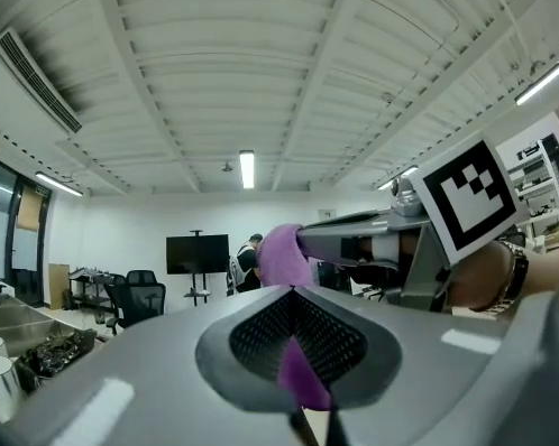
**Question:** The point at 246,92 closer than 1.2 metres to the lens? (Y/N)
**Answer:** N

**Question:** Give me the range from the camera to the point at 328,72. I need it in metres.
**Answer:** The point at 328,72 has a depth from the camera of 1.496 metres.

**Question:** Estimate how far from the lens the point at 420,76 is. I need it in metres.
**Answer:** From the viewpoint of this photo, the point at 420,76 is 1.361 metres away.

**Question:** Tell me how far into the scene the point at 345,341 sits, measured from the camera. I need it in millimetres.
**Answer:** Measured from the camera, the point at 345,341 is 67 millimetres away.

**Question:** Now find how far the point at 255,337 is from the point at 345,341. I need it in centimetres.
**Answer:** Going straight from the point at 345,341 to the point at 255,337 covers 4.2 centimetres.

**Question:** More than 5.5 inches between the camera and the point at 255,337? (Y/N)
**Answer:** N

